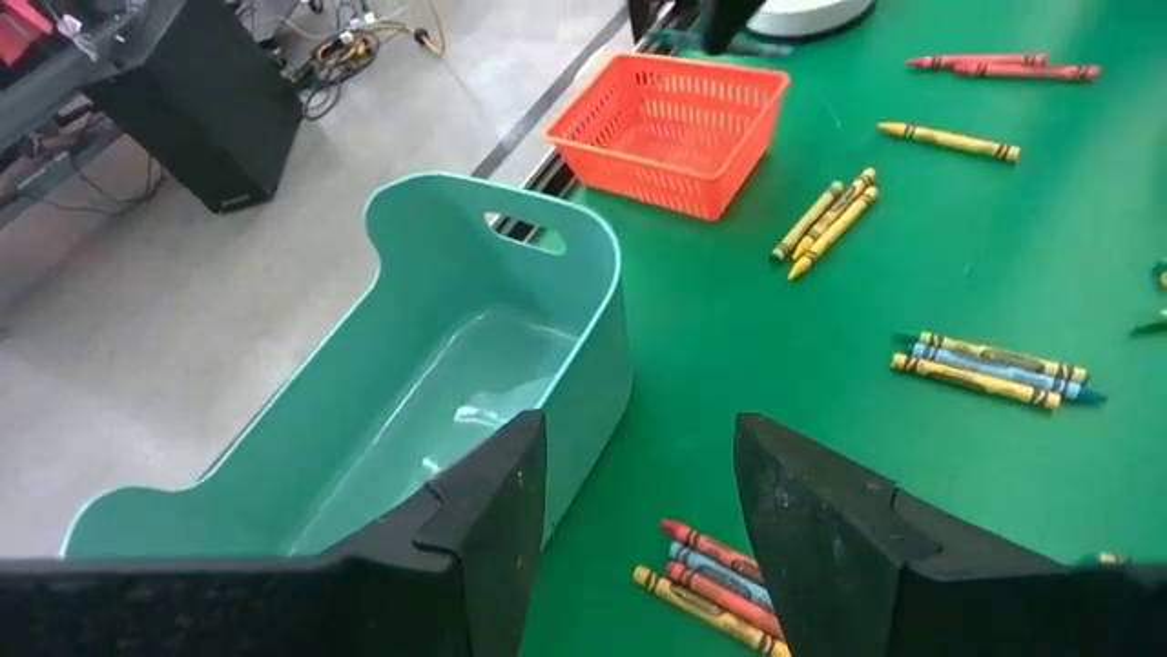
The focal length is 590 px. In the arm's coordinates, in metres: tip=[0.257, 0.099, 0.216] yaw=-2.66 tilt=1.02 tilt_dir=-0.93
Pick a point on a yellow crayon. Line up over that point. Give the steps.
Yellow crayon: at (670, 592)
Spot straight below the gripper: (727, 647)
Gap right in the picture ≈ -0.025 m
Gap up in the picture ≈ 0.025 m
Picture right, in the arm's axes = (cos(yaw), sin(yaw)) = (cos(-2.66), sin(-2.66)) = (-0.886, -0.463)
Picture up, in the arm's axes = (-sin(yaw), cos(yaw)) = (0.463, -0.886)
Move = gap right * picture right + gap up * picture up = -0.025 * (-0.886, -0.463) + 0.025 * (0.463, -0.886) = (0.034, -0.011) m
New position = tip + move = (0.257, 0.099) + (0.034, -0.011) = (0.291, 0.088) m
Length of the move = sqrt(0.034^2 + (-0.011)^2) = 0.036 m
Lined up already (within 0.02 m)? 0.036 >= 0.02, so no
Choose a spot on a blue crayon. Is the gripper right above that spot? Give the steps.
Blue crayon: at (686, 555)
Spot straight below the gripper: (727, 647)
Gap right in the picture ≈ -0.015 m
Gap up in the picture ≈ 0.043 m
Picture right, in the arm's axes = (cos(yaw), sin(yaw)) = (cos(-2.66), sin(-2.66)) = (-0.886, -0.463)
Picture up, in the arm's axes = (-sin(yaw), cos(yaw)) = (0.463, -0.886)
Move = gap right * picture right + gap up * picture up = -0.015 * (-0.886, -0.463) + 0.043 * (0.463, -0.886) = (0.033, -0.031) m
New position = tip + move = (0.257, 0.099) + (0.033, -0.031) = (0.290, 0.068) m
Length of the move = sqrt(0.033^2 + (-0.031)^2) = 0.045 m
Lined up (within 0.02 m)? 0.045 >= 0.02, so no
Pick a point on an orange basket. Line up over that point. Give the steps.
Orange basket: at (662, 134)
Spot straight below the gripper: (727, 647)
Gap right in the picture ≈ 0.001 m
Gap up in the picture ≈ 0.384 m
Picture right, in the arm's axes = (cos(yaw), sin(yaw)) = (cos(-2.66), sin(-2.66)) = (-0.886, -0.463)
Picture up, in the arm's axes = (-sin(yaw), cos(yaw)) = (0.463, -0.886)
Move = gap right * picture right + gap up * picture up = 0.001 * (-0.886, -0.463) + 0.384 * (0.463, -0.886) = (0.177, -0.341) m
New position = tip + move = (0.257, 0.099) + (0.177, -0.341) = (0.434, -0.242) m
Length of the move = sqrt(0.177^2 + (-0.341)^2) = 0.384 m
Lined up already (within 0.02 m)? 0.384 >= 0.02, so no
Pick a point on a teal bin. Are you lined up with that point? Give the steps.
Teal bin: at (480, 336)
Spot straight below the gripper: (727, 647)
Gap right in the picture ≈ -0.145 m
Gap up in the picture ≈ 0.204 m
Picture right, in the arm's axes = (cos(yaw), sin(yaw)) = (cos(-2.66), sin(-2.66)) = (-0.886, -0.463)
Picture up, in the arm's axes = (-sin(yaw), cos(yaw)) = (0.463, -0.886)
Move = gap right * picture right + gap up * picture up = -0.145 * (-0.886, -0.463) + 0.204 * (0.463, -0.886) = (0.223, -0.114) m
New position = tip + move = (0.257, 0.099) + (0.223, -0.114) = (0.480, -0.015) m
Length of the move = sqrt(0.223^2 + (-0.114)^2) = 0.250 m
Lined up (within 0.02 m)? 0.250 >= 0.02, so no
